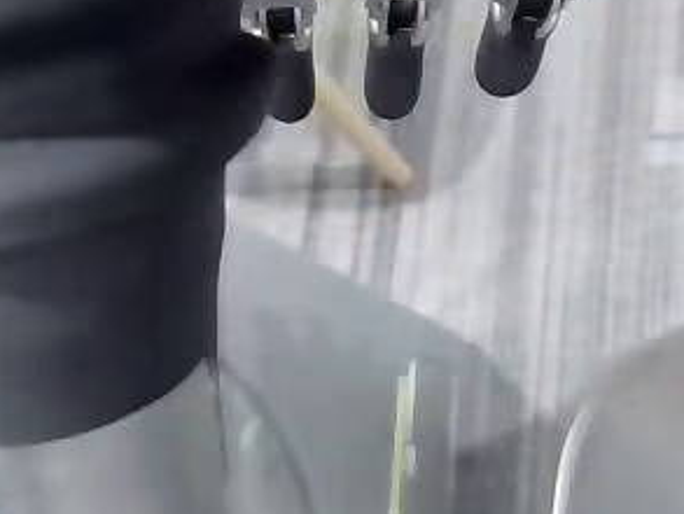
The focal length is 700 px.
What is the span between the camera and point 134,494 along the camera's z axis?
0.066 m

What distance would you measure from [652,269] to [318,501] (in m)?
0.338

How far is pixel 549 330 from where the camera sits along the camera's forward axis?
1.878 feet

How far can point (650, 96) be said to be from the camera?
1.931 feet

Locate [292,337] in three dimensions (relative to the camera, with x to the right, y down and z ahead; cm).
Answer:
(-2.4, 3.9, 34.2)

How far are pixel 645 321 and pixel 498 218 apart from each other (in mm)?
149

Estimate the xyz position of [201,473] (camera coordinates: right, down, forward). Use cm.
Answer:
(-1.4, 2.2, 7.1)

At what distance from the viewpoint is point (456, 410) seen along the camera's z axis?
560 mm

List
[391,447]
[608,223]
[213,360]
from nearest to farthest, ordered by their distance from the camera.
1. [213,360]
2. [391,447]
3. [608,223]

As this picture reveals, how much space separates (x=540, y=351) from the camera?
57.2cm

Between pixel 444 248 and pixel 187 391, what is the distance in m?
0.583

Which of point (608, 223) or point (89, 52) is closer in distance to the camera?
point (89, 52)

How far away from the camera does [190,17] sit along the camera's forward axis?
0.162 ft

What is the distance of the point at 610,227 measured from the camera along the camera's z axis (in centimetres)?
57.4

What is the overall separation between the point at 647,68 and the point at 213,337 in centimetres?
61.8

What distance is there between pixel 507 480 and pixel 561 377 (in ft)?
0.300

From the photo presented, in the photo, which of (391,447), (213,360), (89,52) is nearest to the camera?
(89,52)

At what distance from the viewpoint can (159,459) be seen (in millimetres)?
65

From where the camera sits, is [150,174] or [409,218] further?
[409,218]

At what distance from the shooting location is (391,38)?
0.164m

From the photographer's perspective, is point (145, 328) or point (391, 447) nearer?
point (145, 328)

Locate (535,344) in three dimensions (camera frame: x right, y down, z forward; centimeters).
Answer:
(15.7, 7.1, 57.4)
